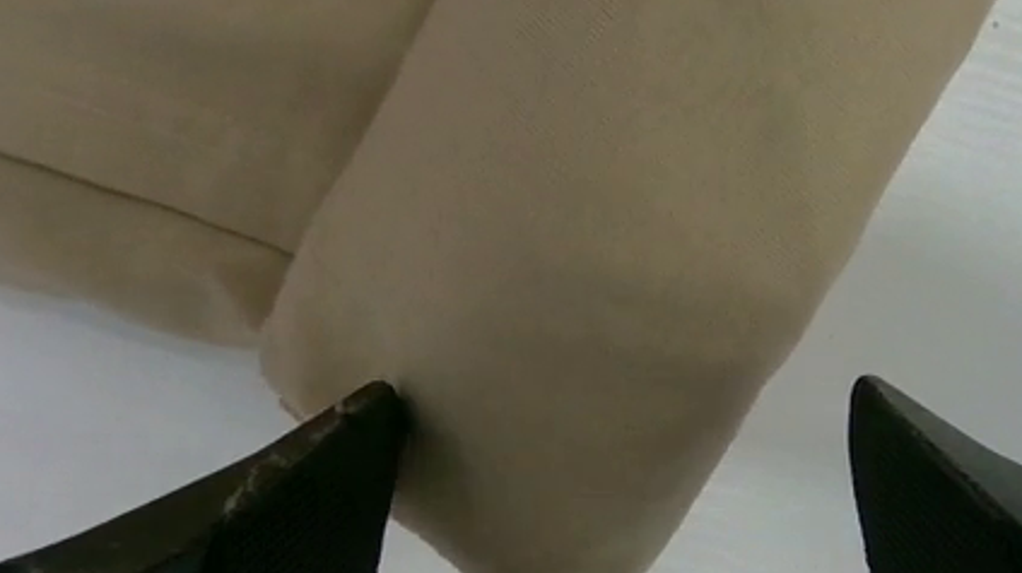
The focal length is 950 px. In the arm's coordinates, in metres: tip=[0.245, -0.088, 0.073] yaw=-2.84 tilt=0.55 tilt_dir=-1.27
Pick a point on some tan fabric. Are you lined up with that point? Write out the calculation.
Tan fabric: at (664, 15)
Going straight down, the gripper lands at: (615, 391)
Offset right in the image ~ 0.008 m
Offset up in the image ~ 0.057 m
Image right, in the arm's axes = (cos(yaw), sin(yaw)) = (cos(-2.84), sin(-2.84)) = (-0.955, -0.297)
Image up, in the arm's axes = (-sin(yaw), cos(yaw)) = (0.297, -0.955)
Move = offset right * image right + offset up * image up = 0.008 * (-0.955, -0.297) + 0.057 * (0.297, -0.955) = (0.009, -0.057) m
Goal = tip + move = (0.245, -0.088) + (0.009, -0.057) = (0.254, -0.145) m
Length of the move = sqrt(0.009**2 + (-0.057)**2) = 0.058 m
Lined up (within 0.02 m)? 0.058 >= 0.02, so no
